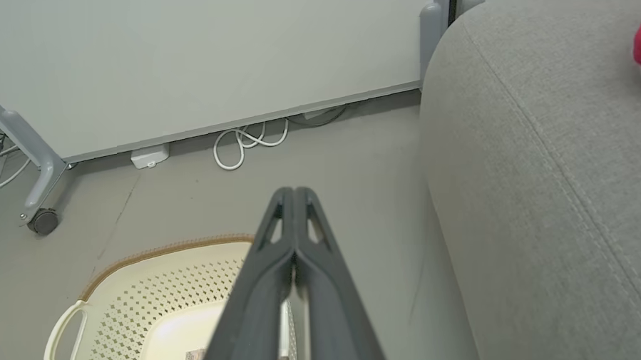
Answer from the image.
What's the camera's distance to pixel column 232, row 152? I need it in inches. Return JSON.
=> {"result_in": 33.6}
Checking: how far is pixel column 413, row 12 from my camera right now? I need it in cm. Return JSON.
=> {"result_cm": 66.8}
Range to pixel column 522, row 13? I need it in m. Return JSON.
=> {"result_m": 0.355}
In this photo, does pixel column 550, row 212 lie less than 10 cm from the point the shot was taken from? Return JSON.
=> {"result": false}
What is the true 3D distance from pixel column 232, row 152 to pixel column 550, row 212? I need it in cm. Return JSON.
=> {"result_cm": 73.0}
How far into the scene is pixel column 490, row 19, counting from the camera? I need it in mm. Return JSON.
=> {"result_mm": 376}
